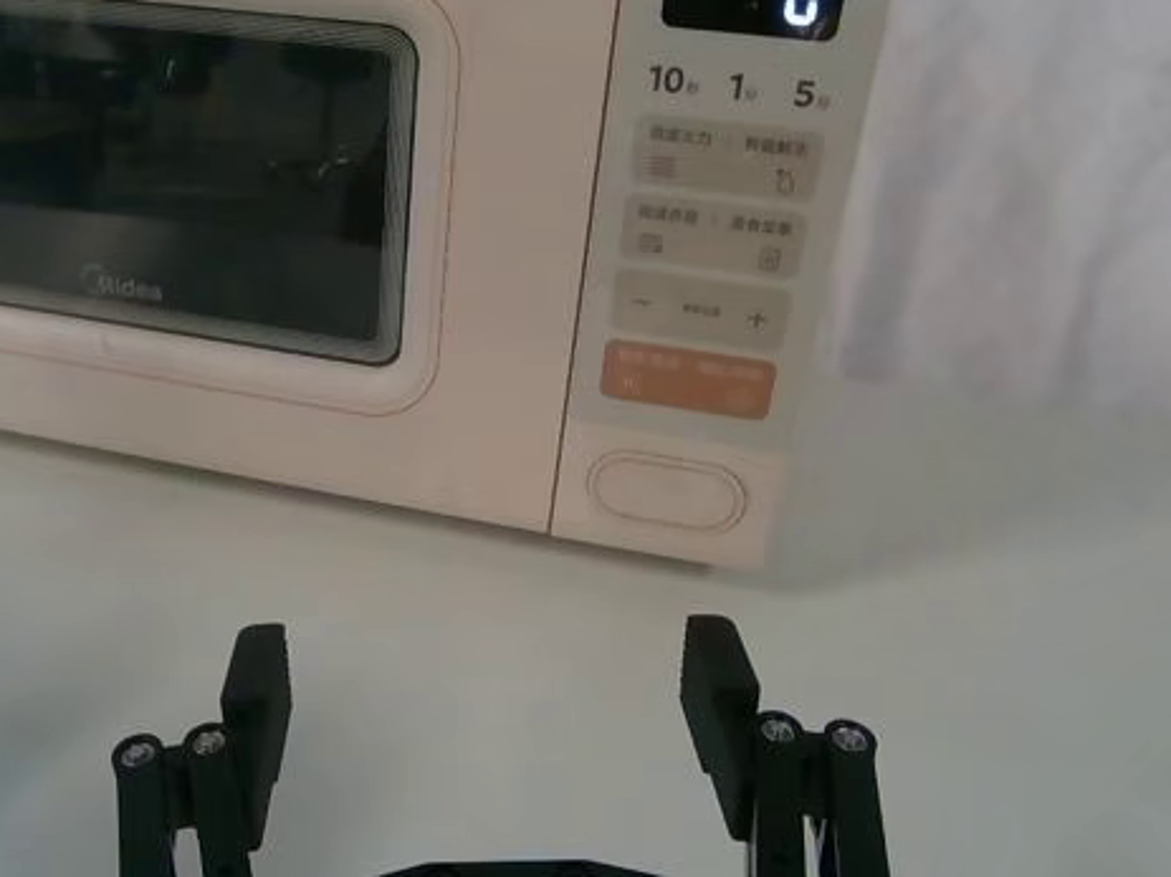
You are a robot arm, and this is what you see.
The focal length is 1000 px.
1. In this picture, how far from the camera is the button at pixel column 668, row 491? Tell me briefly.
Roughly 37.0 cm from the viewpoint.
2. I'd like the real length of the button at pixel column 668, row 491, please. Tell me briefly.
I make the button at pixel column 668, row 491 about 5.8 cm.
